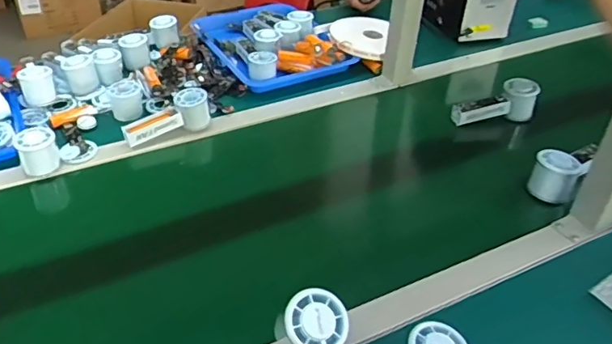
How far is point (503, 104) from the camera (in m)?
0.94
